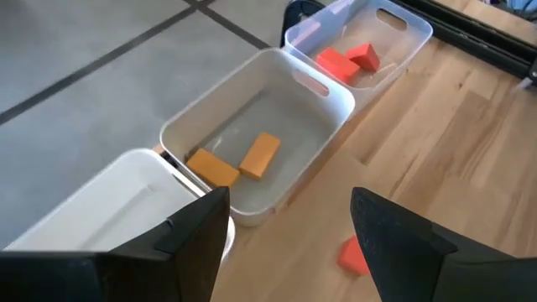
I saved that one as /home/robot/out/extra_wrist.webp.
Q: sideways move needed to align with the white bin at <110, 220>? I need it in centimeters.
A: 19.0 centimeters left
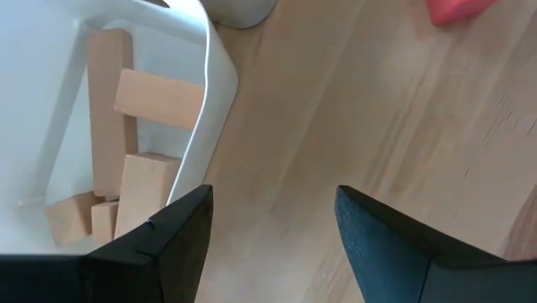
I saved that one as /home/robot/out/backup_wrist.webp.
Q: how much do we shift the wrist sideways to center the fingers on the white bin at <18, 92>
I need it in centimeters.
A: 17.1 centimeters left
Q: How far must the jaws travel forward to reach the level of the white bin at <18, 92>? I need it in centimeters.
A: 10.0 centimeters
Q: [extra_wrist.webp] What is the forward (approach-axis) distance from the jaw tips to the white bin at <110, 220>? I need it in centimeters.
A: 16.1 centimeters
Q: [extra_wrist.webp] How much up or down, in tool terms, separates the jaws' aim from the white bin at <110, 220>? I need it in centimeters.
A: 11.8 centimeters down
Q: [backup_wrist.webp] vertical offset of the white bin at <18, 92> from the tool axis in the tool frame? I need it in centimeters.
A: 2.5 centimeters up
